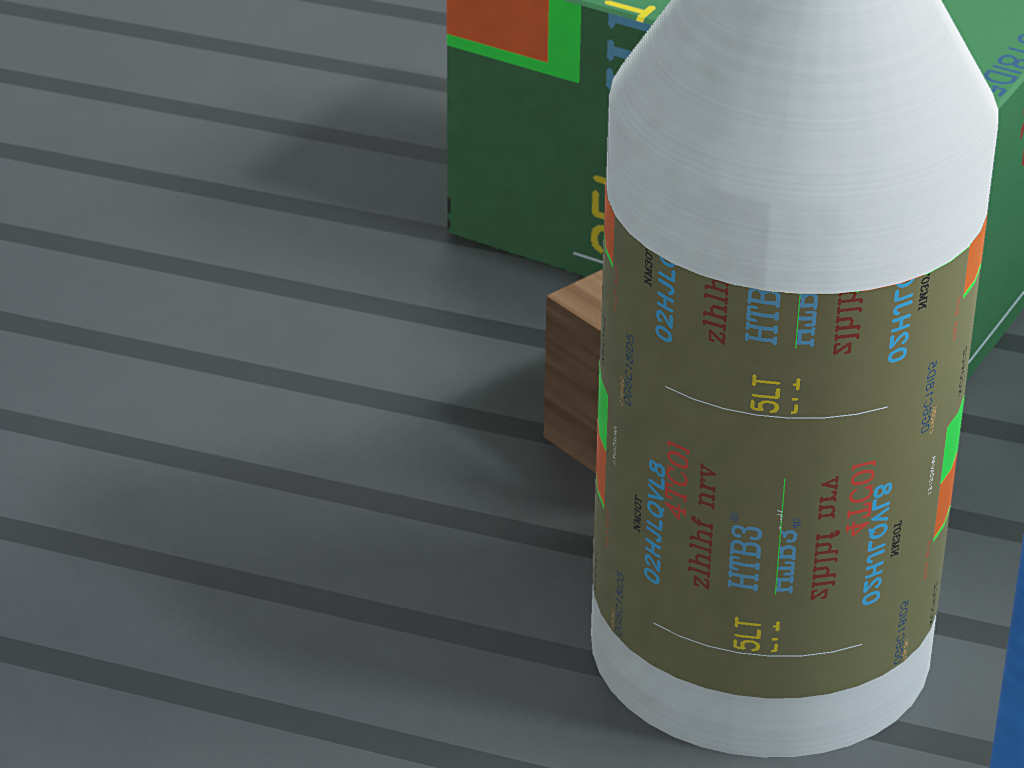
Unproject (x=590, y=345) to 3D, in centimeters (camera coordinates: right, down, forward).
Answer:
(1.6, -0.8, 58.9)

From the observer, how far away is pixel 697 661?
1.718 ft

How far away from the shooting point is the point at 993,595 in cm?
57.3

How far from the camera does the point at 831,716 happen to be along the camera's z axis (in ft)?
1.74

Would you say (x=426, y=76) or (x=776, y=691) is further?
(x=426, y=76)

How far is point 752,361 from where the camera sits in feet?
1.58

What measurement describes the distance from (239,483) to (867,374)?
169 millimetres

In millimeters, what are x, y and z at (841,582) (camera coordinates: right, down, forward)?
(60, 36, 510)

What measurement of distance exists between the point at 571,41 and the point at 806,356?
17.5 cm

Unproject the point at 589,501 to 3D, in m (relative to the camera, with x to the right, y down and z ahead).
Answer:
(0.017, 0.025, 0.597)

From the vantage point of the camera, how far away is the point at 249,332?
64.8cm

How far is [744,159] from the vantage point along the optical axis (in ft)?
1.52

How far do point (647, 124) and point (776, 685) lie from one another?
11.4cm

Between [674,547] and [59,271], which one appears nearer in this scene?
[674,547]

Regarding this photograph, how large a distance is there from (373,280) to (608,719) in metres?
0.16

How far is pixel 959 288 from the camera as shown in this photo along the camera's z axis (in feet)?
1.60

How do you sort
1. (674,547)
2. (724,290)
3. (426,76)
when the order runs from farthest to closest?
(426,76) > (674,547) > (724,290)

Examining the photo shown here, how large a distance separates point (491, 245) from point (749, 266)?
0.695 ft

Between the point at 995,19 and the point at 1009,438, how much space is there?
0.09 m

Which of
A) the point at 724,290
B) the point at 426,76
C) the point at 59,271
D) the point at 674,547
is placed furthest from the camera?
the point at 426,76

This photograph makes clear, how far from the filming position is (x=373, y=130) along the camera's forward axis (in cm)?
72.4

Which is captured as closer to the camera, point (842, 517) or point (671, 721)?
point (842, 517)

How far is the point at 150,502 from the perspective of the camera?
0.60 metres
